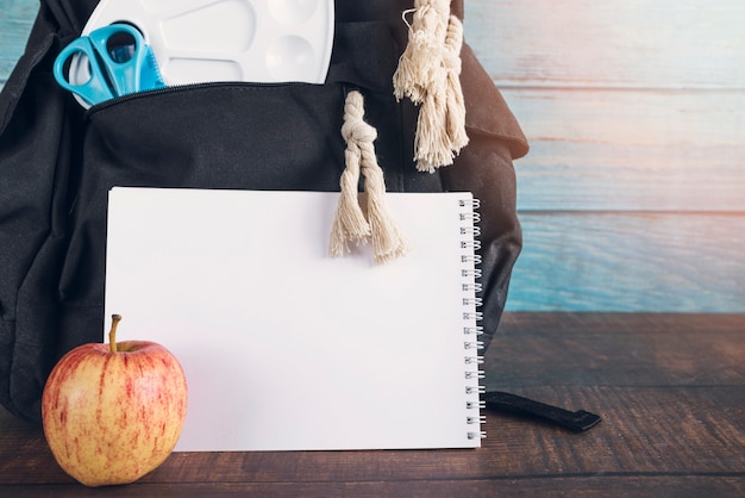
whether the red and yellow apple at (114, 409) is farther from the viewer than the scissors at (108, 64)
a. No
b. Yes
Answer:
a
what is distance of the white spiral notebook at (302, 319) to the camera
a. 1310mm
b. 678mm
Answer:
b
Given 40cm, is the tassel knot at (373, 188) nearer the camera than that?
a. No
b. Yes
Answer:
a
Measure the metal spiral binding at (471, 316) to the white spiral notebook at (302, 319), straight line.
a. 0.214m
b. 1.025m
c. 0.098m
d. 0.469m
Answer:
c
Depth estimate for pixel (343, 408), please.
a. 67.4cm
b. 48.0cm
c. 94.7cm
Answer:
a
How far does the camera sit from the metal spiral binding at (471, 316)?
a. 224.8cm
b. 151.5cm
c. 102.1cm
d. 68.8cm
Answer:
d
